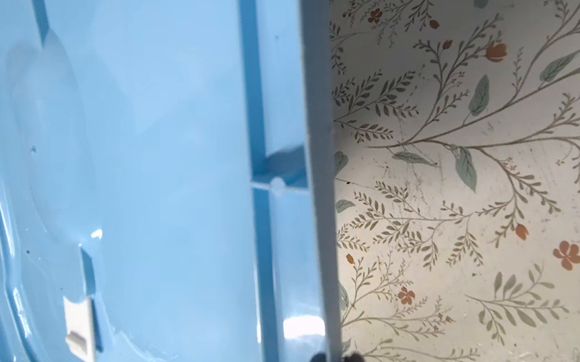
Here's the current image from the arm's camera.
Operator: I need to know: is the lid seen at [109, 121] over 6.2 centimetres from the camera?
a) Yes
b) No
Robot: a
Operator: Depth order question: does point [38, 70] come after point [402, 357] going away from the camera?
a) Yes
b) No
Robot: b
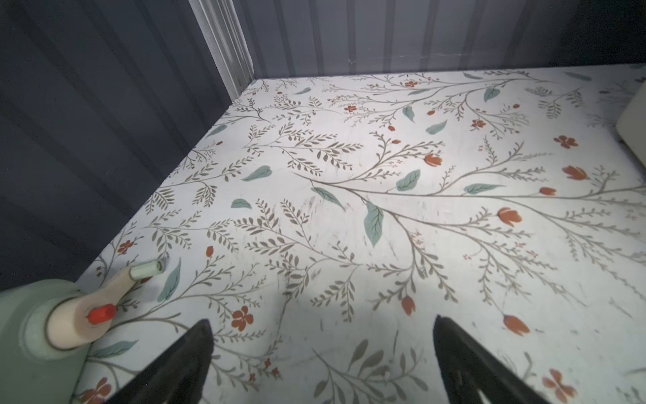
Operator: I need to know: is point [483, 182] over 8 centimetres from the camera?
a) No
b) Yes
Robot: b
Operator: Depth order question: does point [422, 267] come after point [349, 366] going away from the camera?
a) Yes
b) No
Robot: a
